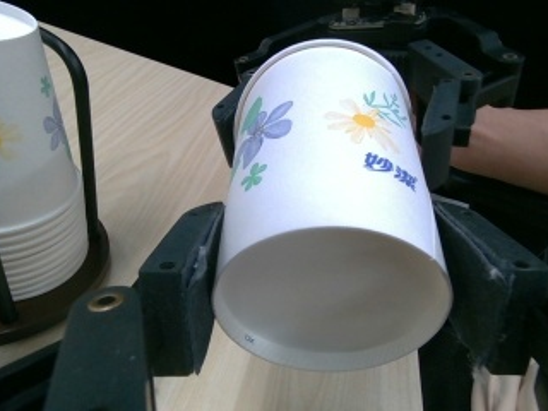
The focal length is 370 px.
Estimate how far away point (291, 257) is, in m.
0.067
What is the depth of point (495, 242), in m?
0.069
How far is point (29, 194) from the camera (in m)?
0.164
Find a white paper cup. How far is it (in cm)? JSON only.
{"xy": [333, 293], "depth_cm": 7.4}
